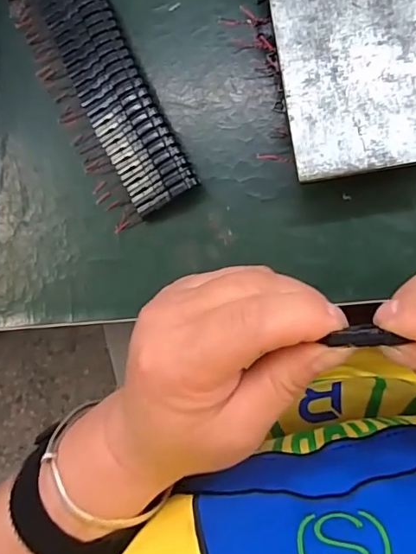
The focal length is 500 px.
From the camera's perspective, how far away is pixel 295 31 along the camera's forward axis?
233 mm

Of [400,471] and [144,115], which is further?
[144,115]

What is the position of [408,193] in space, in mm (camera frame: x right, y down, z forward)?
(109, -46, 261)

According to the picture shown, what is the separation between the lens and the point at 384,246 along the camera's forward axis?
0.266 m

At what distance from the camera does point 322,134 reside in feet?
0.760

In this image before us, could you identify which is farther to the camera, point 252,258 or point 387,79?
point 252,258

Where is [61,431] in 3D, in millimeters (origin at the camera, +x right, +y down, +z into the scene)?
(-71, 74, 261)

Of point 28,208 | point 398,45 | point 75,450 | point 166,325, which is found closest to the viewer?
point 166,325

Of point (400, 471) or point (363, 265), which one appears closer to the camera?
point (400, 471)

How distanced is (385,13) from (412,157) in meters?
0.073

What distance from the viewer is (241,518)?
23.2 centimetres

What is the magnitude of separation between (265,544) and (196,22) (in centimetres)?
27.0

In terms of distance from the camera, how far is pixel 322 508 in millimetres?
232

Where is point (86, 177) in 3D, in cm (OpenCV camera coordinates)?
(-7.0, -5.9, 29.1)

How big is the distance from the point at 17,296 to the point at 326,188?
0.187 meters

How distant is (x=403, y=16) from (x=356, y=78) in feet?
0.123

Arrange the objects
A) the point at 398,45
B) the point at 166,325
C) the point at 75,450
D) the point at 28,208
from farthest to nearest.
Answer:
the point at 28,208, the point at 75,450, the point at 398,45, the point at 166,325

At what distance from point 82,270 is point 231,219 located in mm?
89

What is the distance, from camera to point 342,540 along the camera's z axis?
21.8 cm

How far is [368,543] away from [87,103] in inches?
10.17

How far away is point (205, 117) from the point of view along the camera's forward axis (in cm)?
28.0

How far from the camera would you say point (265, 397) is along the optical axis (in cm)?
19.5

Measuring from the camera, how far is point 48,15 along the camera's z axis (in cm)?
28.6
